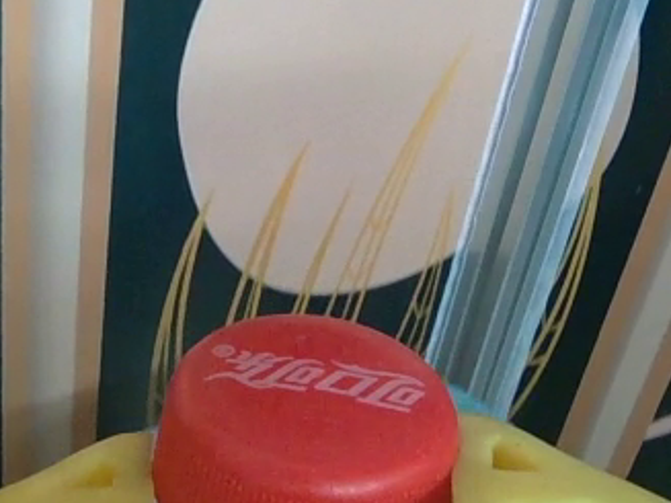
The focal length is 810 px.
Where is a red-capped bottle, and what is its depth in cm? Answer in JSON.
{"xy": [306, 469], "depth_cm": 7.1}
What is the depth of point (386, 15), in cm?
35.4
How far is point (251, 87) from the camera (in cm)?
33.2
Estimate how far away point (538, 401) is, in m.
0.471
